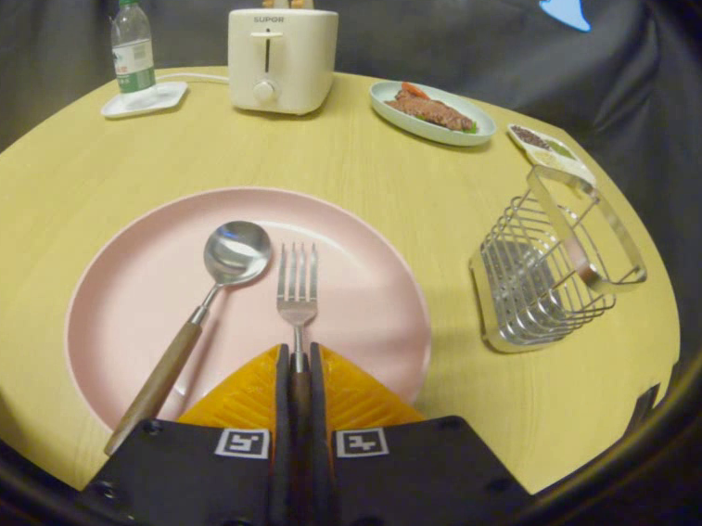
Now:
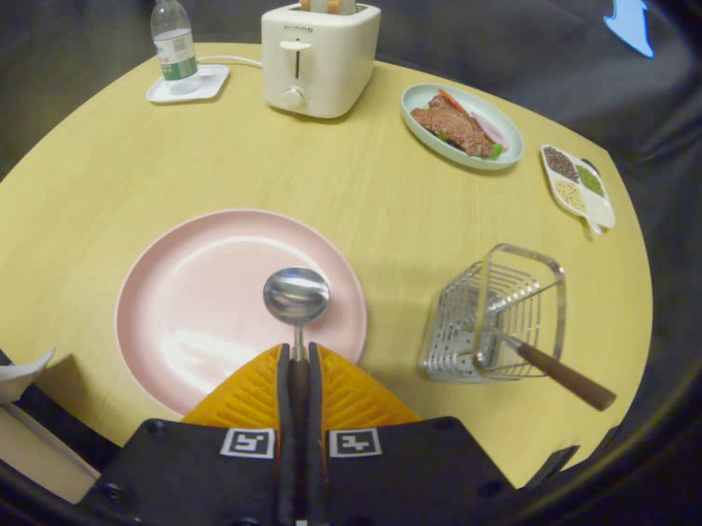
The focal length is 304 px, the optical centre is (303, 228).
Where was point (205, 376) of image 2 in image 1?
hidden
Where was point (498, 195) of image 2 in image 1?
[485, 166]
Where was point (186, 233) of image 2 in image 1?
[159, 220]
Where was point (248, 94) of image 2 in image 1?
[210, 102]
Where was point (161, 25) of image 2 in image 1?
[121, 35]
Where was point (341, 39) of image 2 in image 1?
[311, 28]
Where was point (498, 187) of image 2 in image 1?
[483, 160]
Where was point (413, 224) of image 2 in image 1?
[418, 197]
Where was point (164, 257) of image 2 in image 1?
[131, 252]
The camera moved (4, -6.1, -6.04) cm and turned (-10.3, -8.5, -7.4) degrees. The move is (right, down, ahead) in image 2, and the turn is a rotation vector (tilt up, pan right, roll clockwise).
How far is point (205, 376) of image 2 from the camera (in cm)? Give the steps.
Match in image 1: hidden, so can't triangulate
Depth by eye ≈ 21.9 cm
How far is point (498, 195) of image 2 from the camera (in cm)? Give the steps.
Match in image 1: (485, 166)
Lens distortion: too large to triangulate
Depth by eye ≈ 33.5 cm
